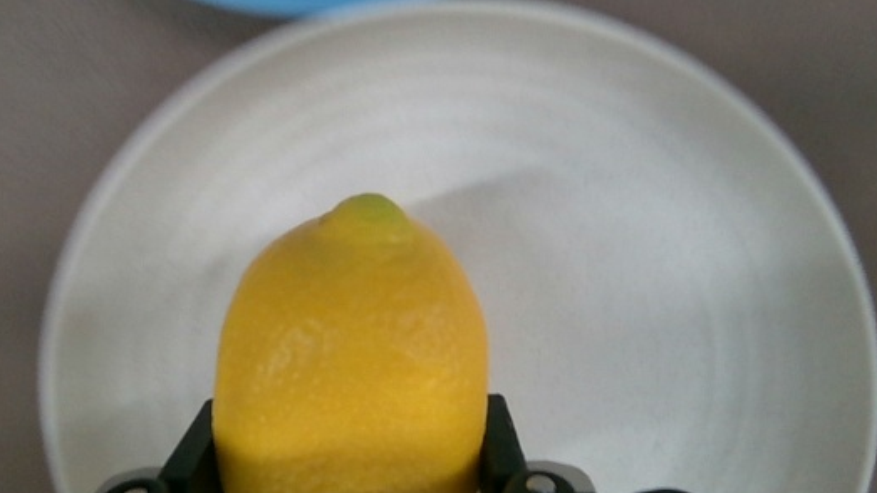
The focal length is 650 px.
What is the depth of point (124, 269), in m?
0.173
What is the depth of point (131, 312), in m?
0.179
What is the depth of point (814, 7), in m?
0.180
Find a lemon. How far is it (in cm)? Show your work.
Location: (354, 389)
Edges: (215, 391), (487, 391)
Span in the image = 487 - 215 = 272 px
Actual span: about 5.7 cm
Depth = focal length * actual span / span in the image = 650 * 5.7 / 272 = 13.6 cm
